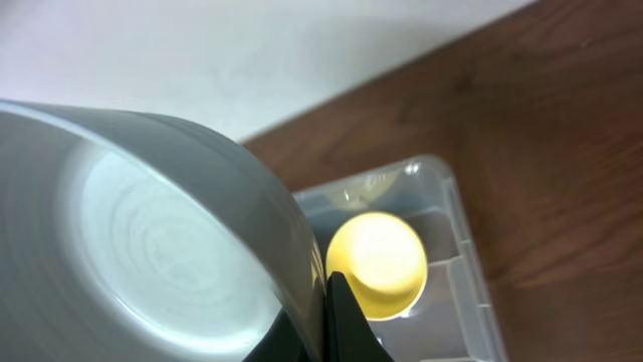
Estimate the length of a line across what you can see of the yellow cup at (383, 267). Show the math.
True size ~ 12.0 cm
Endpoints: (344, 223), (415, 302)
Size in the image = sqrt((415 - 344)**2 + (302 - 223)**2) = 106 px
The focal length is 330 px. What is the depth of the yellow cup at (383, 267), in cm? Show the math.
Depth = focal length * true size / size in the image = 330 * 12.0 / 106 = 37.4 cm
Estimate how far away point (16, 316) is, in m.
0.111
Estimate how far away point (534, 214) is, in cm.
36.5
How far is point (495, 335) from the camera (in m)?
0.349
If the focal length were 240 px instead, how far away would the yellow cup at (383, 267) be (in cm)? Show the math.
Depth = focal length * true size / size in the image = 240 * 12.0 / 106 = 27.2 cm
